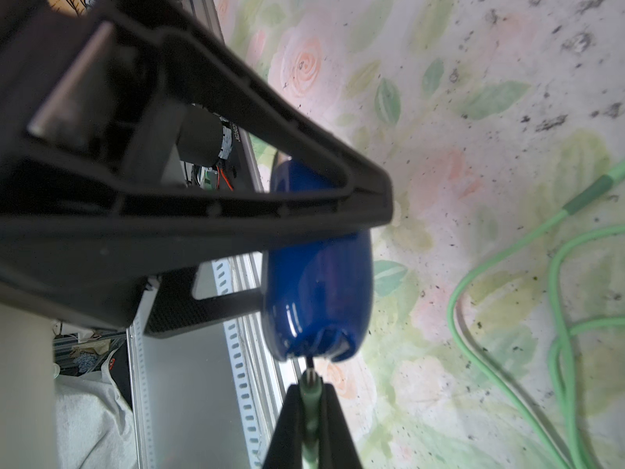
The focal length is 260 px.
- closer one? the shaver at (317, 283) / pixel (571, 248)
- the shaver at (317, 283)
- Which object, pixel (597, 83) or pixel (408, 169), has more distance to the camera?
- pixel (408, 169)
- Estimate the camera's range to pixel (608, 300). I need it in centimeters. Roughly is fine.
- 12 centimeters
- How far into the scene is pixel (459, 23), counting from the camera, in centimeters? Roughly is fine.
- 17 centimeters
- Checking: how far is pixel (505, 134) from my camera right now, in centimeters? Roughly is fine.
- 15 centimeters
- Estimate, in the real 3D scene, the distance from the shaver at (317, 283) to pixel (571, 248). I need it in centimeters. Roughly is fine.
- 14 centimeters
